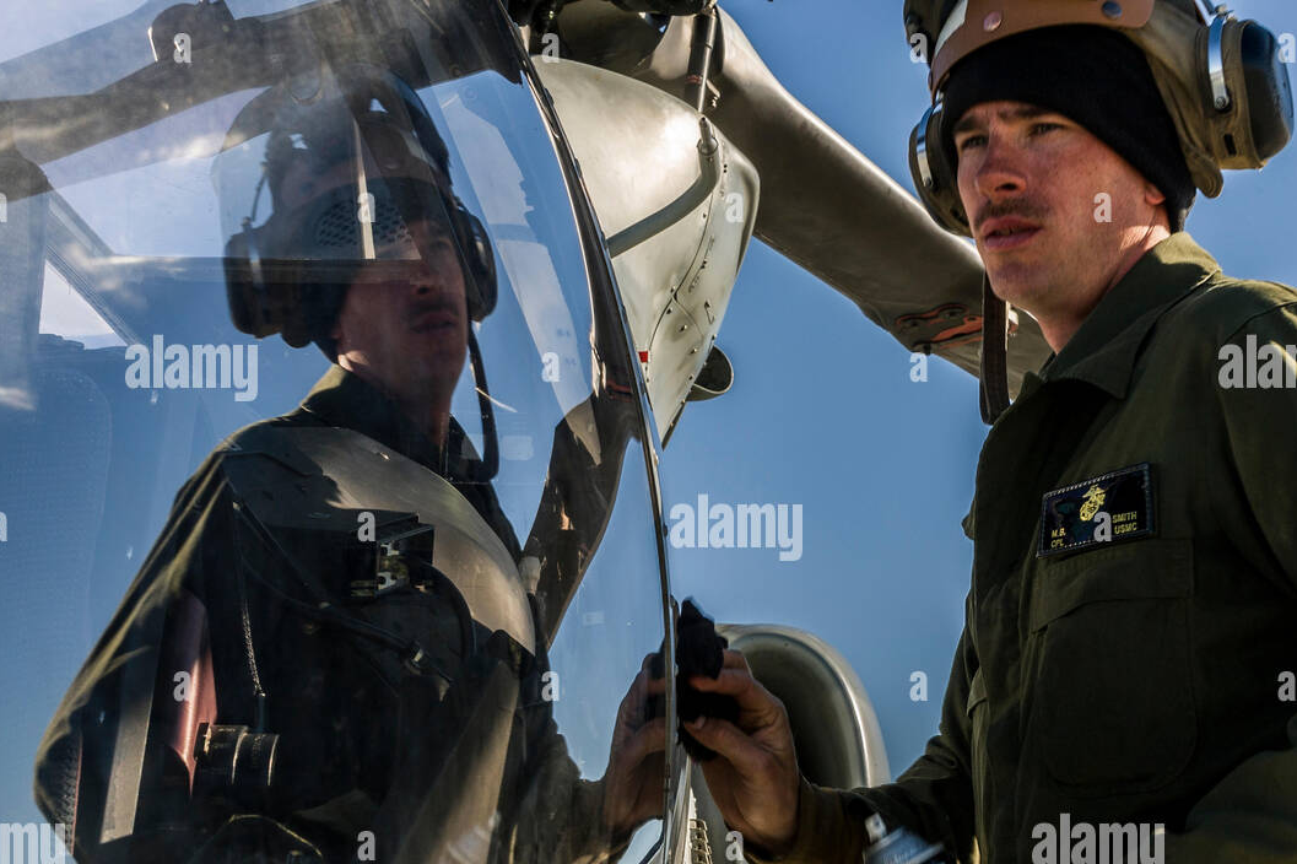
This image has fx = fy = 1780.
Question: What is the distance between the camera and the name tape on uniform at (1097,511)?
A: 247.5 cm
B: 123.1 cm
Answer: B

Question: Which object, the headset ear cup at (1247,96) or the spot at (477,414), has more distance to the camera?
A: the spot at (477,414)
B: the headset ear cup at (1247,96)
Answer: B

Question: Relative to the camera, is the spot at (92,830) farther off than the flight suit chest pocket at (1109,669)?
A: No
B: Yes
Answer: A

Question: What's the distance between the headset ear cup at (1247,96) and the flight suit chest pocket at (1109,669)?
A: 50.6 cm
B: 232.1 cm
C: 108.3 cm
Answer: A

Question: depth from camera for the spot at (90,779)
A: 175.4 cm
B: 821.4 cm
C: 81.0 cm
D: 379.5 cm
Answer: C

